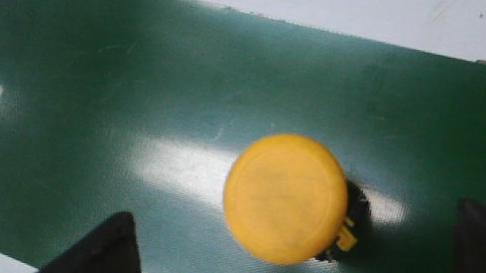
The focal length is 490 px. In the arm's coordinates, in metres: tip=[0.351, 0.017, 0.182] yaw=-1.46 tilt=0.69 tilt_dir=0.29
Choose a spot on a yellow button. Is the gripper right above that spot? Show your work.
Yellow button: pixel (285, 188)
Spot straight below the gripper: (315, 249)
Gap right in the image ~ -0.008 m
Gap up in the image ~ 0.017 m
Image right, in the arm's axes = (cos(yaw), sin(yaw)) = (cos(-1.46), sin(-1.46)) = (0.111, -0.994)
Image up, in the arm's axes = (-sin(yaw), cos(yaw)) = (0.994, 0.111)
Move = gap right * image right + gap up * image up = -0.008 * (0.111, -0.994) + 0.017 * (0.994, 0.111) = (0.016, 0.010) m
Goal = tip + move = (0.351, 0.017) + (0.016, 0.010) = (0.367, 0.027) m
Distance to move = sqrt(0.016**2 + 0.010**2) = 0.019 m
Lined up (within 0.02 m)? 0.019 < 0.02, so yes
